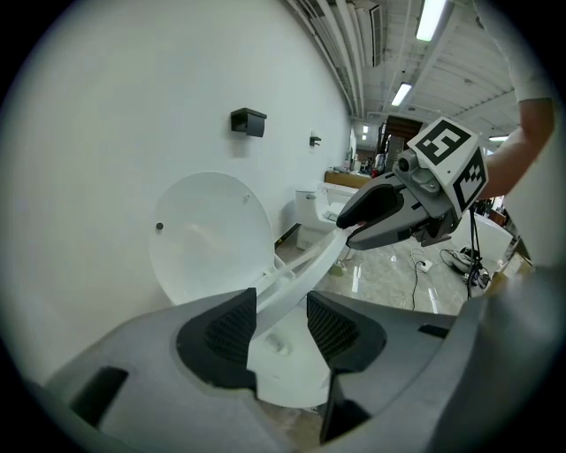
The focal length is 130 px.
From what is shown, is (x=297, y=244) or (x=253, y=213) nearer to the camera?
(x=253, y=213)

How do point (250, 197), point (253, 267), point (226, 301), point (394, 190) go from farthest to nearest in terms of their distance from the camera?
point (253, 267) > point (250, 197) > point (394, 190) > point (226, 301)

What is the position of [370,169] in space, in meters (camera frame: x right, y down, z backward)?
(4.091, -2.576, -5.231)

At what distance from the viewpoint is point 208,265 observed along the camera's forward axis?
348 mm

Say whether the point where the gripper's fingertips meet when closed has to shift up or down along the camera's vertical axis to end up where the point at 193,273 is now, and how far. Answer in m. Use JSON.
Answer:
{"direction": "down", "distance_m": 0.078}

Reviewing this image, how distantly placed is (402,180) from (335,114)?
10.227 feet

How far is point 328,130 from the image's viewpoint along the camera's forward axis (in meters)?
1.959

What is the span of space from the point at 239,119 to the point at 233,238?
603mm

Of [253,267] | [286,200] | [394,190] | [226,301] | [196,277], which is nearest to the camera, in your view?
[226,301]

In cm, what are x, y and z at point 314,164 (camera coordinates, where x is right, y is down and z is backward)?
(46.6, -85.7, -174.4)

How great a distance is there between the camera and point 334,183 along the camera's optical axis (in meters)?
2.280

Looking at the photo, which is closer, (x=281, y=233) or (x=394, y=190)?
(x=394, y=190)

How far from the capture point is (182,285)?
0.286 meters

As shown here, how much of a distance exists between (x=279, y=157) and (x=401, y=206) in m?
1.068

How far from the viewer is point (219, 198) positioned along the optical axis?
0.351 metres

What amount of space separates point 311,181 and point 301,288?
120.4cm

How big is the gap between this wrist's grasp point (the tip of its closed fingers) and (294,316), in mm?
589

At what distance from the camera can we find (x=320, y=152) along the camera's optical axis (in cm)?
185.5

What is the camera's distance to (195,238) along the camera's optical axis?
31.3 cm

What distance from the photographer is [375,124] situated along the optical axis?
3.942m

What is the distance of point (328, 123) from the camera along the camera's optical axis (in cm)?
187.3

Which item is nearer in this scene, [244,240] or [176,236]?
[176,236]

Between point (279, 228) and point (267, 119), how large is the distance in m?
0.973

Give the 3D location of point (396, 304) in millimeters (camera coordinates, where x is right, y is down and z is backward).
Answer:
(880, 605, -741)

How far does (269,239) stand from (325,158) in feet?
7.158

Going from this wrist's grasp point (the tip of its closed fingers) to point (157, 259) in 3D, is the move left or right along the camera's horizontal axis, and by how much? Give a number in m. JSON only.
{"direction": "left", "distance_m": 0.289}

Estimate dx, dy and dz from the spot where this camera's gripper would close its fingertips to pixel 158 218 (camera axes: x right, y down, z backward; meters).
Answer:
(-0.277, -0.068, -0.125)
